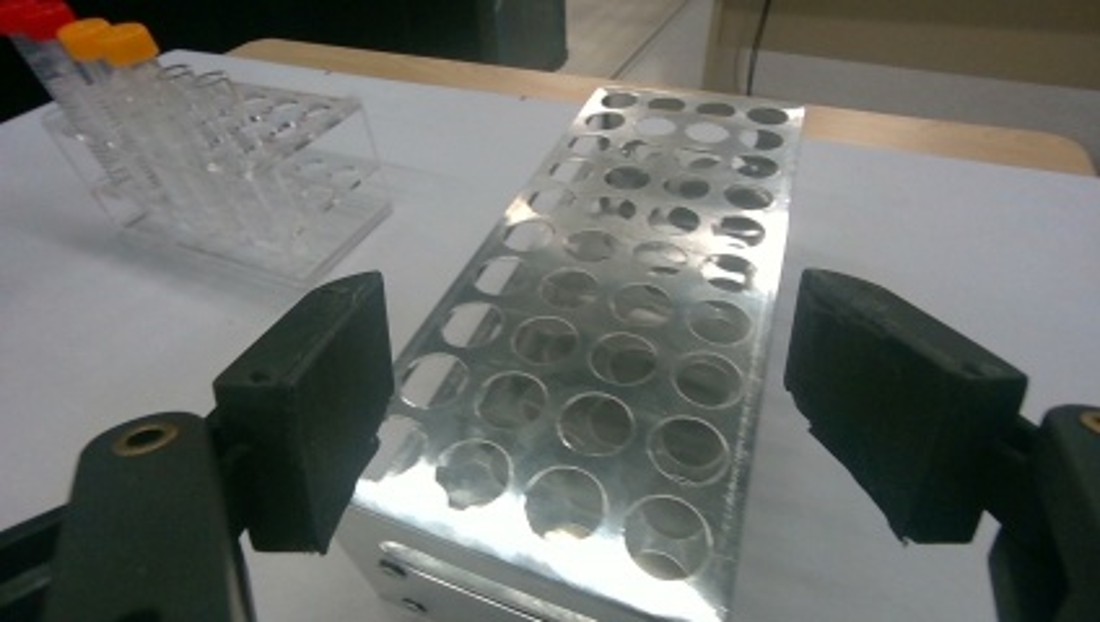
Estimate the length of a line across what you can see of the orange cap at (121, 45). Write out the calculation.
Actual size ~ 2.0 cm
Opposite edges: (101, 52), (148, 37)
Size in pixels = sqrt((148 - 101)**2 + (52 - 37)**2) = 49 px
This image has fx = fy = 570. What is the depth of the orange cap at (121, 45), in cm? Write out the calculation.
Distance = focal length * actual size / size in pixels = 570 * 2.0 / 49 = 23.3 cm
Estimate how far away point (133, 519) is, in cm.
5.4
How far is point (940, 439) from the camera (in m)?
0.071
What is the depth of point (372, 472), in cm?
13.9
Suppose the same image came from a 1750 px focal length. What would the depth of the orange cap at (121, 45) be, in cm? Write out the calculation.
Distance = focal length * actual size / size in pixels = 1750 * 2.0 / 49 = 71.4 cm
